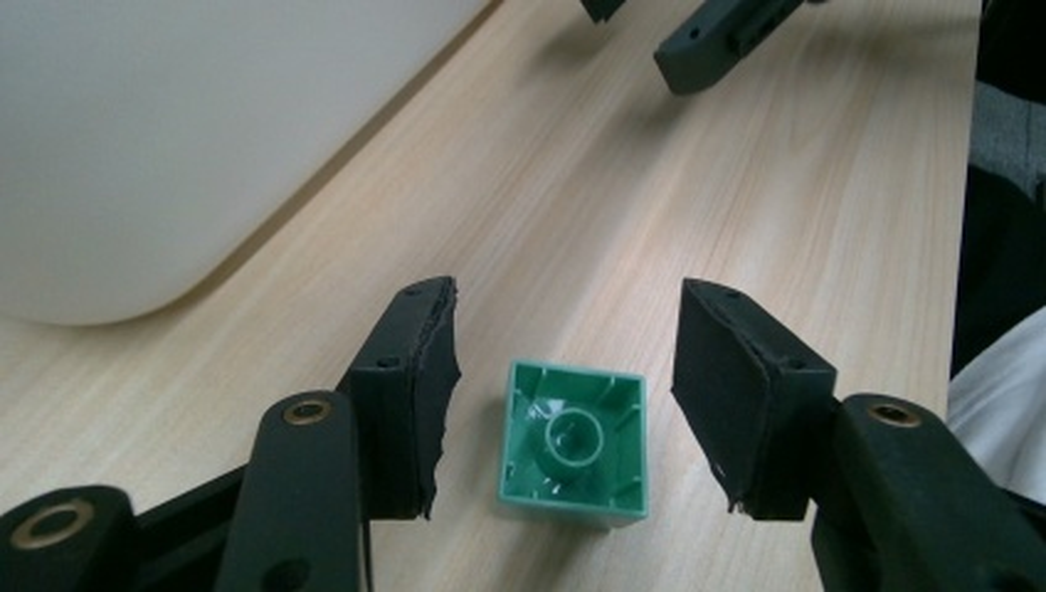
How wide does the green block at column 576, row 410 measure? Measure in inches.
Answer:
Roughly 1.2 inches
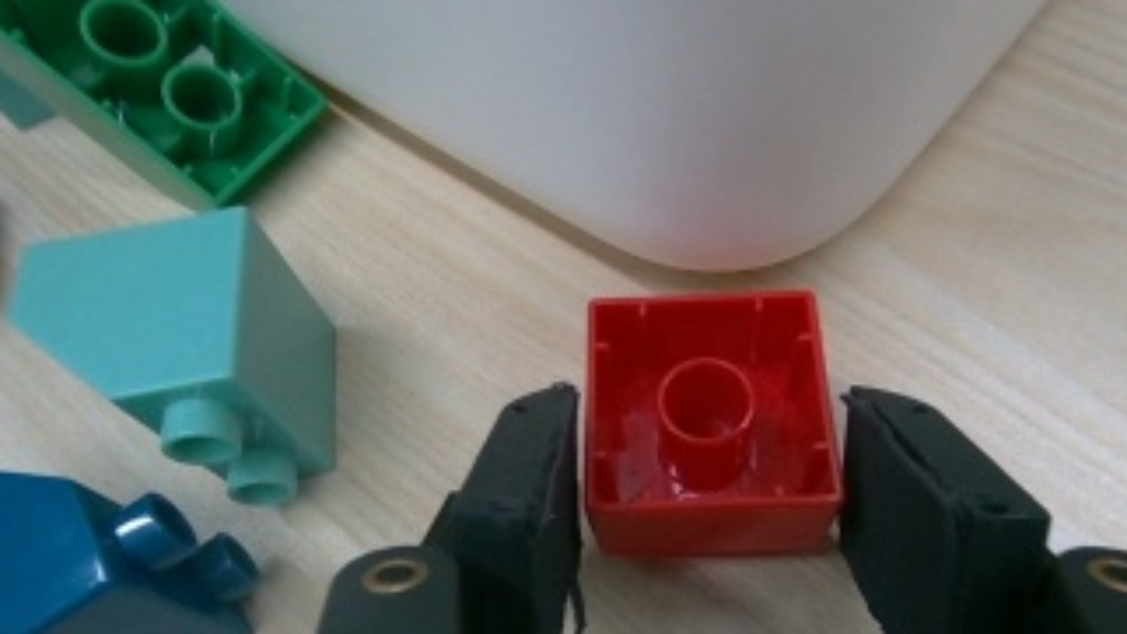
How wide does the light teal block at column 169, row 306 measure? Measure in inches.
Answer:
Roughly 1.2 inches
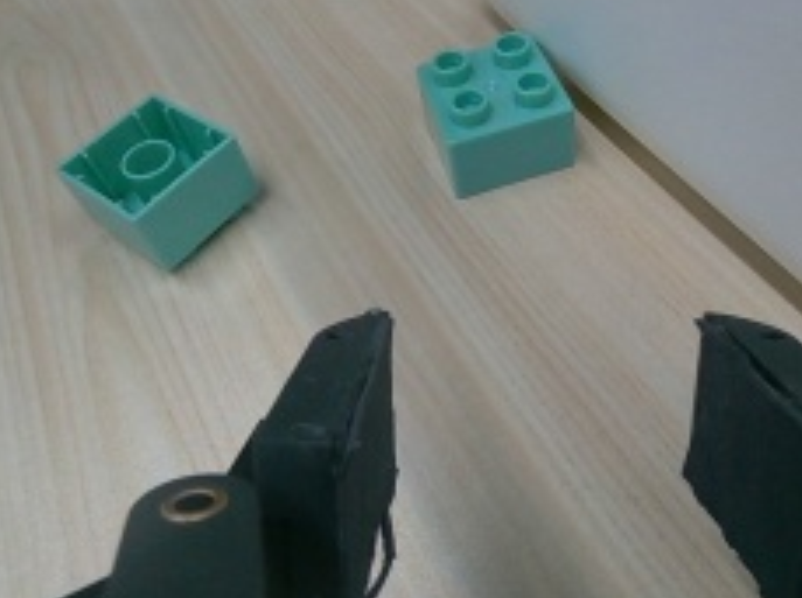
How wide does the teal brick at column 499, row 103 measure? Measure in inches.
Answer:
Roughly 1.3 inches
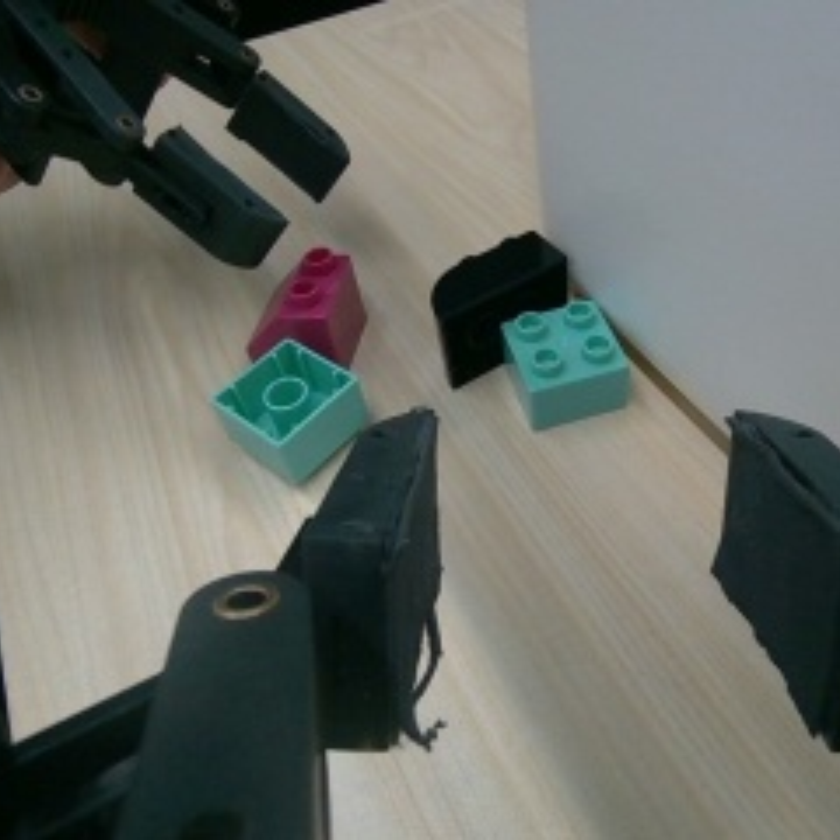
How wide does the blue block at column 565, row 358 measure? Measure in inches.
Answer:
Roughly 1.3 inches
